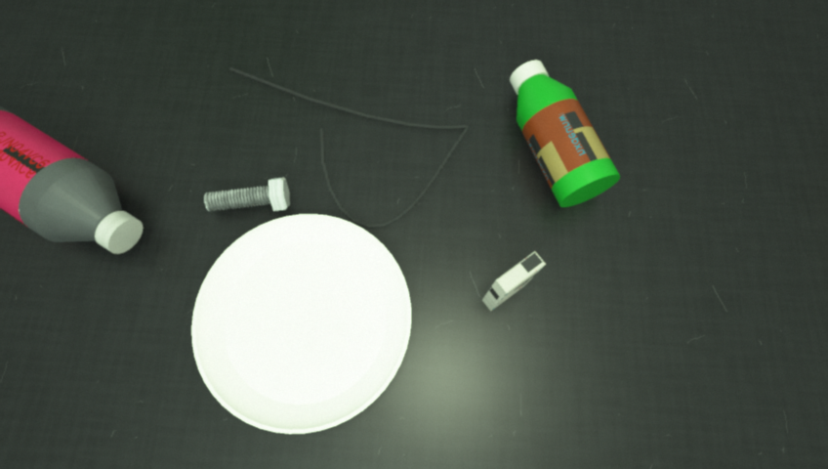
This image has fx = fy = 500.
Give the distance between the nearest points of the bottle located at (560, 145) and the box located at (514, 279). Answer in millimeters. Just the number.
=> 64
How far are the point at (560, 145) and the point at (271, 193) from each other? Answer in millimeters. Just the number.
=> 230
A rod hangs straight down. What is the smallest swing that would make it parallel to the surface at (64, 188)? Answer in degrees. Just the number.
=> 56
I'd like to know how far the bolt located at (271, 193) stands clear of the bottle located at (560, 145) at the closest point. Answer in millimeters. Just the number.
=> 201
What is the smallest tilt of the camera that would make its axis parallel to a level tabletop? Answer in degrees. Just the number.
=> 71
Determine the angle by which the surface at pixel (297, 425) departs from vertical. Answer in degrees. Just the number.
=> 49
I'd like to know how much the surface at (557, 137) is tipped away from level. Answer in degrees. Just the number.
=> 33
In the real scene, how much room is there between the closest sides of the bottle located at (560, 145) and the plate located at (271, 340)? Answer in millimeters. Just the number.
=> 138
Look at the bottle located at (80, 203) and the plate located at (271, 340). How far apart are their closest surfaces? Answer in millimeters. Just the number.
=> 62
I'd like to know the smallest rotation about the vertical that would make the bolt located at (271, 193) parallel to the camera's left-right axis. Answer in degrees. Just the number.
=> 7
